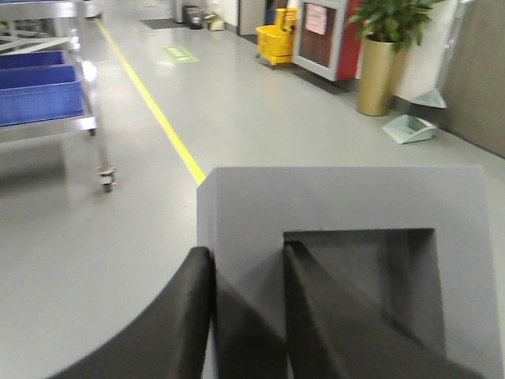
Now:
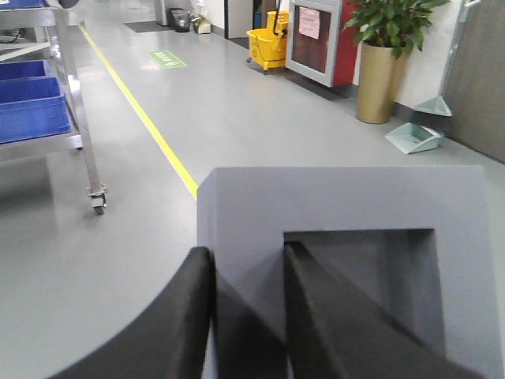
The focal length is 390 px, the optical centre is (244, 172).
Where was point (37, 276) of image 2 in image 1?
[51, 242]
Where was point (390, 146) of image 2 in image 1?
[387, 137]
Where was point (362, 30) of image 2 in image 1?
[365, 25]
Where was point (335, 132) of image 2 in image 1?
[335, 123]
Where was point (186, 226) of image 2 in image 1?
[187, 203]
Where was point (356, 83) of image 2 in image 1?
[358, 77]
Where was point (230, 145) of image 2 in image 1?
[233, 134]
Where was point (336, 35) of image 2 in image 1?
[341, 30]
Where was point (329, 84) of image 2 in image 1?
[332, 78]
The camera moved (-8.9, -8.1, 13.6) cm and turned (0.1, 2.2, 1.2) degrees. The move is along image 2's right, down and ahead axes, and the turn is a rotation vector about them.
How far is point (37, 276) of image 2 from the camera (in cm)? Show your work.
Same point in image 1: (51, 242)
Lens distortion: small
Without the rotation = (51, 242) rotated by (-0.1, -2.2, -1.2) degrees = (33, 248)
Parallax in y = 248 − 276 = -28 px
Pixels from centre = 248 − 172 = 76 px
Depth = (focal length × move down − pixels from centre × move ahead) / parallax = (390 × (-8.1) − 76 × 13.6) / (-28) = (-3159 − 1033.6) / (-28) = -4192.6 / (-28) = 149.7 cm
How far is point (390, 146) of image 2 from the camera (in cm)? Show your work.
Same point in image 1: (387, 137)
Lens distortion: small
Without the rotation = (387, 137) rotated by (-0.1, -2.2, -1.2) degrees = (369, 135)
Parallax in x = 369 − 390 = -21 px
Pixels from centre = 369 − 244 = 125 px
Depth = (focal length × move right − pixels from centre × move ahead) / parallax = (390 × (-8.9) − 125 × 13.6) / (-21) = (-3471 − 1700) / (-21) = -5171 / (-21) = 246.2 cm
